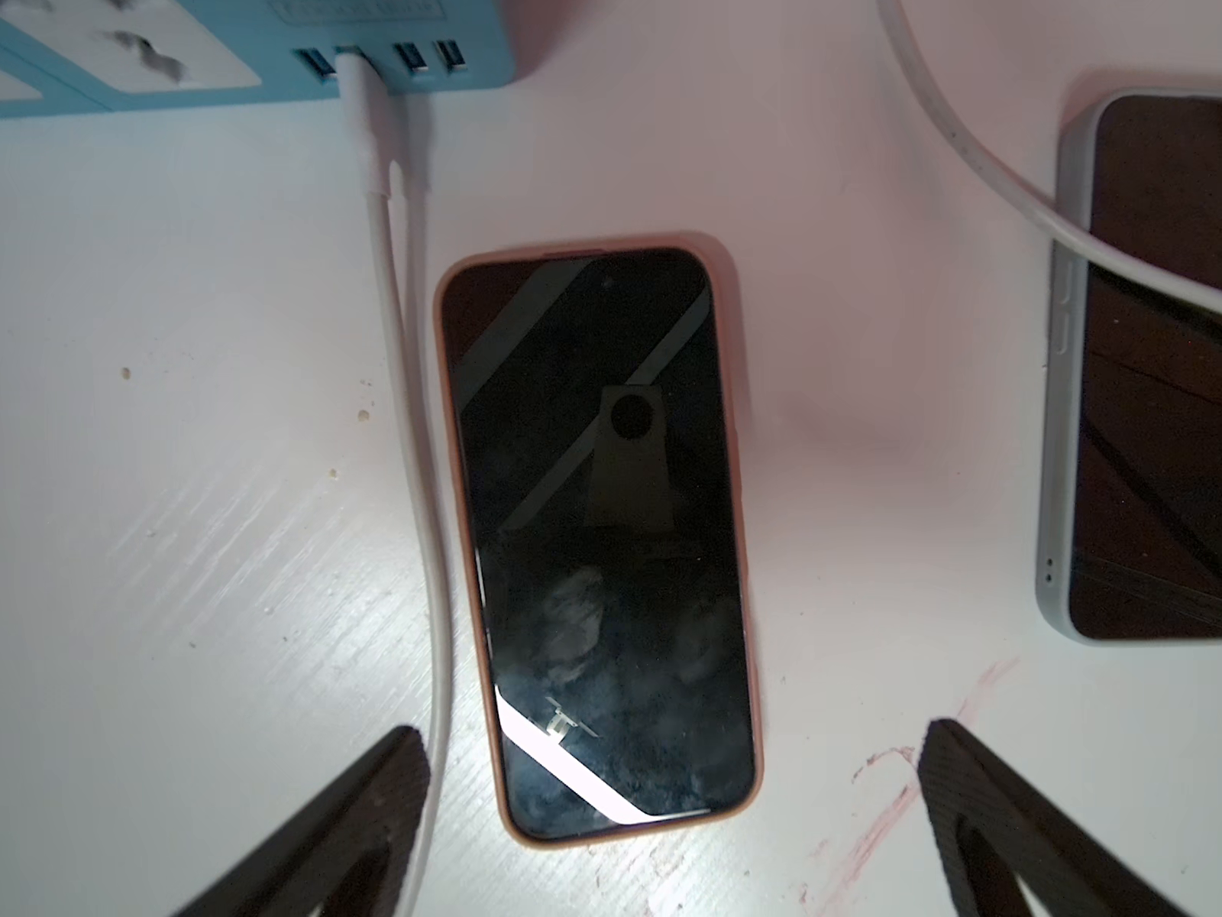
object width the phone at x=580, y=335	2.8 in
